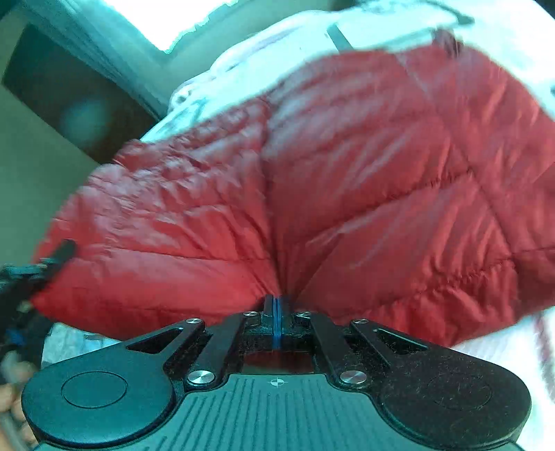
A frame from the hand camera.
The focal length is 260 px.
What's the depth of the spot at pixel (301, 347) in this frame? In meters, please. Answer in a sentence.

The camera is separated from the spot at pixel (301, 347) by 0.092 m.

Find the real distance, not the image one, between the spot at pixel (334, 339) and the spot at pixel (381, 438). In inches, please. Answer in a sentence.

Measured in 3D, the distance from the spot at pixel (334, 339) to the spot at pixel (381, 438) is 1.6 in.

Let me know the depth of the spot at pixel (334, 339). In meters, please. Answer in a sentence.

The distance from the camera to the spot at pixel (334, 339) is 0.077 m.

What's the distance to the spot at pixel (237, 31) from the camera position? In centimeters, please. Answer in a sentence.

From where the picture was taken, the spot at pixel (237, 31) is about 137.1 cm away.

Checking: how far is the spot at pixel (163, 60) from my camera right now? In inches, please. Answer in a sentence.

In this image, the depth of the spot at pixel (163, 60) is roughly 57.9 in.

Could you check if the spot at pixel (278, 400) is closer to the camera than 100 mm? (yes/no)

yes

